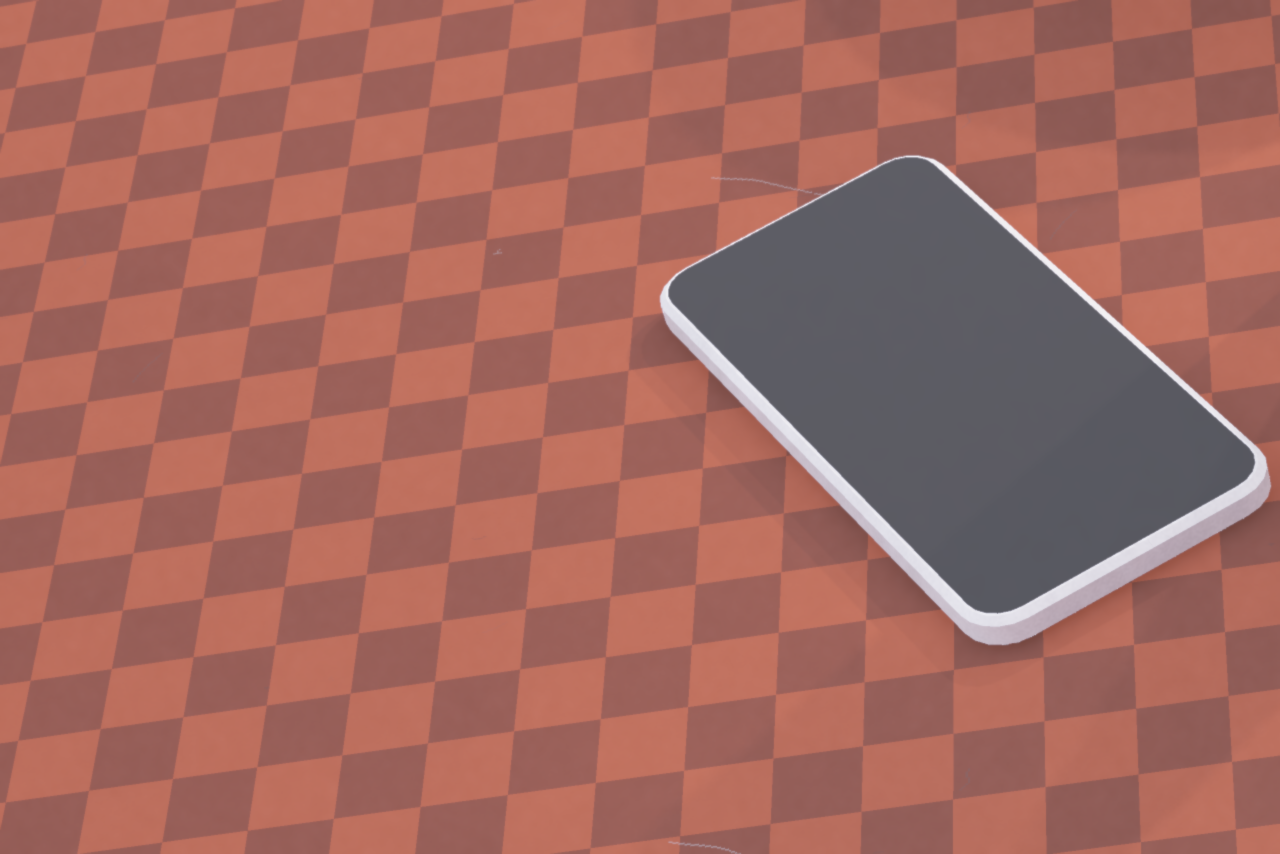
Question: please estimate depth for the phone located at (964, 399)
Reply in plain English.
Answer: Around 103.6 centimetres.

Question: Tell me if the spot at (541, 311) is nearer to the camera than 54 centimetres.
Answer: No

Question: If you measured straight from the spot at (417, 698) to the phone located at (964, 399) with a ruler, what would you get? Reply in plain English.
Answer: 12.8 centimetres or so.

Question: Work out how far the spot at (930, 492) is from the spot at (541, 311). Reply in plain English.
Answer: About 12.6 centimetres.

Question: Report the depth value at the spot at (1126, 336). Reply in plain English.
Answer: Estimated at 103.9 centimetres.

